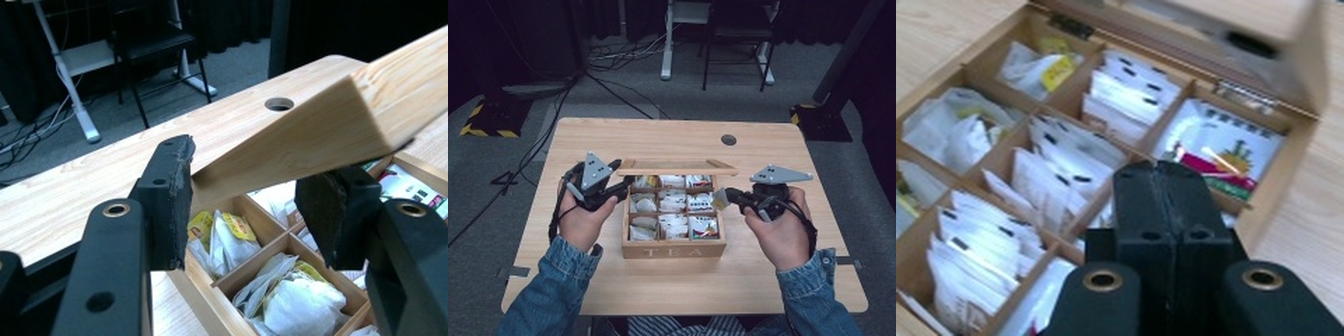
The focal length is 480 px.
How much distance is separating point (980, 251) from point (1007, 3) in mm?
328

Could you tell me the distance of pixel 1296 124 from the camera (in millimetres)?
280

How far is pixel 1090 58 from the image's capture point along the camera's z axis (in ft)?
1.05

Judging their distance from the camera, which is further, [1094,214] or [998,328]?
[1094,214]

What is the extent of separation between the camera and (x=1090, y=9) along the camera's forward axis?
321 millimetres

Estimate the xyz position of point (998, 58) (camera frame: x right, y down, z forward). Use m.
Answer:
(-0.087, -0.079, 0.341)

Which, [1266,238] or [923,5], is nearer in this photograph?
[1266,238]

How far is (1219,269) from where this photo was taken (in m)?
0.08

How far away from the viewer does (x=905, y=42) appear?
1.483ft

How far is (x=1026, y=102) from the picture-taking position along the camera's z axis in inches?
11.83

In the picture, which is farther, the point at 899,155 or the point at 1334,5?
the point at 1334,5

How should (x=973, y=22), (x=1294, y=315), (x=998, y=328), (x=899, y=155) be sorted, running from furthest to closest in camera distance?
(x=973, y=22) → (x=899, y=155) → (x=998, y=328) → (x=1294, y=315)

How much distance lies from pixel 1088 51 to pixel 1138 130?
0.09 meters

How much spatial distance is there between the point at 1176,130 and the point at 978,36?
0.844 ft

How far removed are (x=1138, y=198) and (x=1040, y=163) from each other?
182 millimetres

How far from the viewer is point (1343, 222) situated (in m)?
0.33

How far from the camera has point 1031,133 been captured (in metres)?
0.29

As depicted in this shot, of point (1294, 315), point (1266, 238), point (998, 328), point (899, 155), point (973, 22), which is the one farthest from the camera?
point (973, 22)

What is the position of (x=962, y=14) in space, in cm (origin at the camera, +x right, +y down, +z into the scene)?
(-15.8, -15.5, 47.8)

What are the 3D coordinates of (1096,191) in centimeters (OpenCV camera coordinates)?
(-1.2, 1.3, 25.6)

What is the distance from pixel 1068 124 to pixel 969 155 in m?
0.06

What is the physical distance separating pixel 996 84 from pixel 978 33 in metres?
0.17

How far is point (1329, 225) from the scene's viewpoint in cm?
32.4
